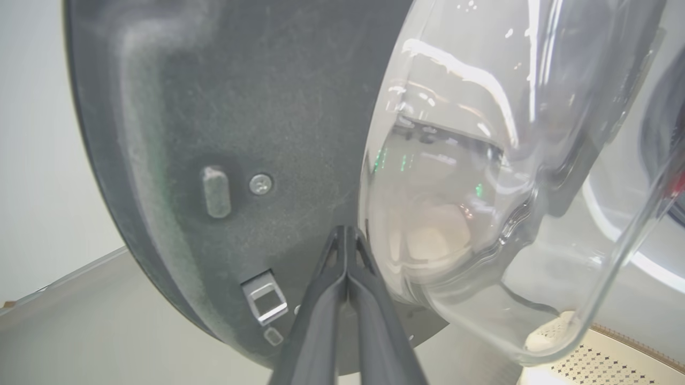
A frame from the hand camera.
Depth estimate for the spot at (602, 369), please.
36.9 cm
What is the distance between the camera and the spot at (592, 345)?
38.0 cm
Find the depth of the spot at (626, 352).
34.6 cm
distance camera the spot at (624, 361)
34.8 cm
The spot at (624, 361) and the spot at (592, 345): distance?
4.0 cm
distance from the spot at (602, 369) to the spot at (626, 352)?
4.6 cm
